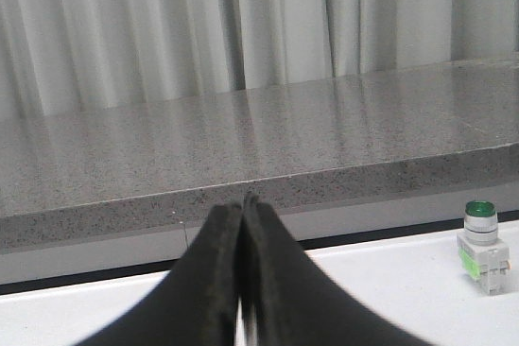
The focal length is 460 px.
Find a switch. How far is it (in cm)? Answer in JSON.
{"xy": [483, 247], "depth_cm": 42.2}
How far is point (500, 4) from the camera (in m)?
1.116
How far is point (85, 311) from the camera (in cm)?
48.8
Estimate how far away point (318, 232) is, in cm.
54.5
